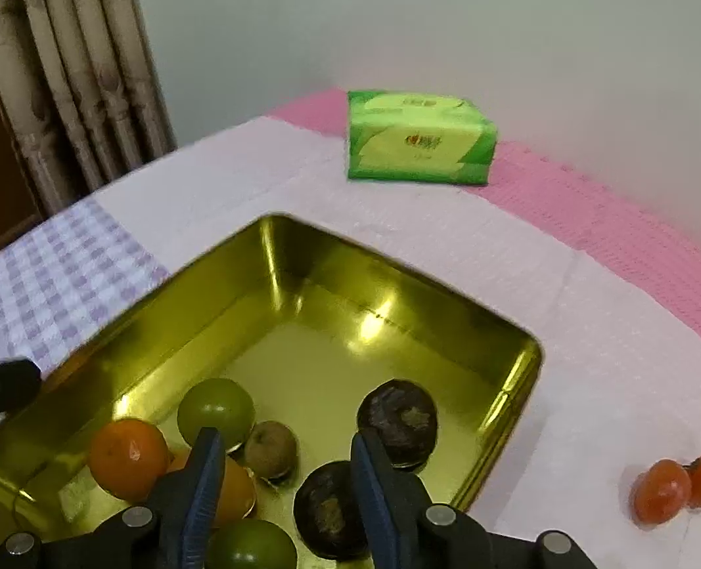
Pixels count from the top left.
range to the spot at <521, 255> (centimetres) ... 29.2
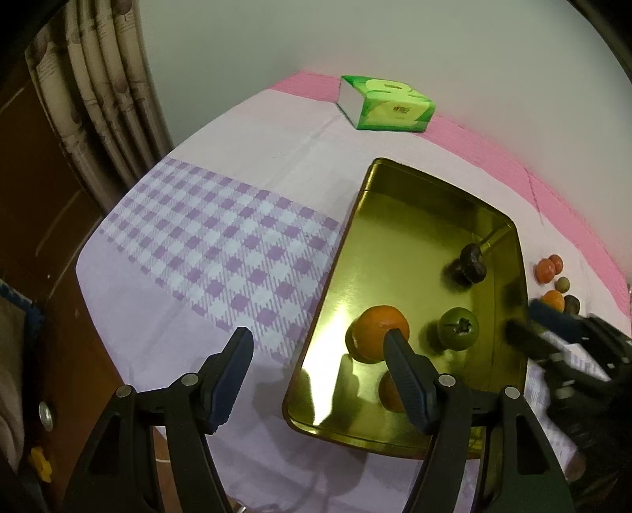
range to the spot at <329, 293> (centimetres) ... 19.3
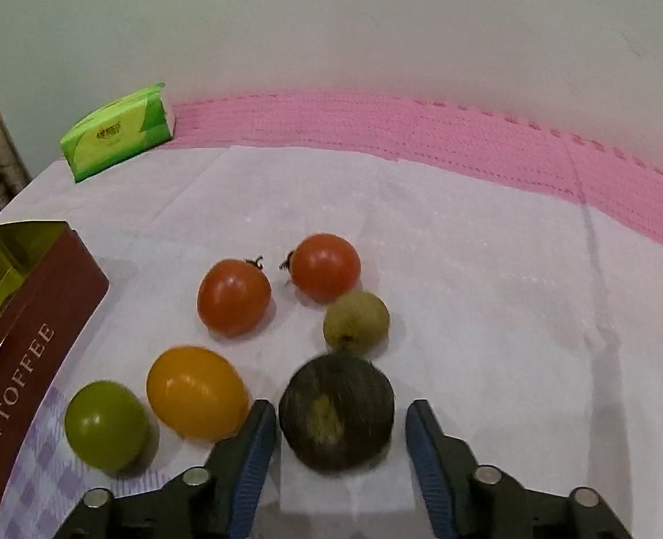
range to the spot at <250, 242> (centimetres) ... 20.0
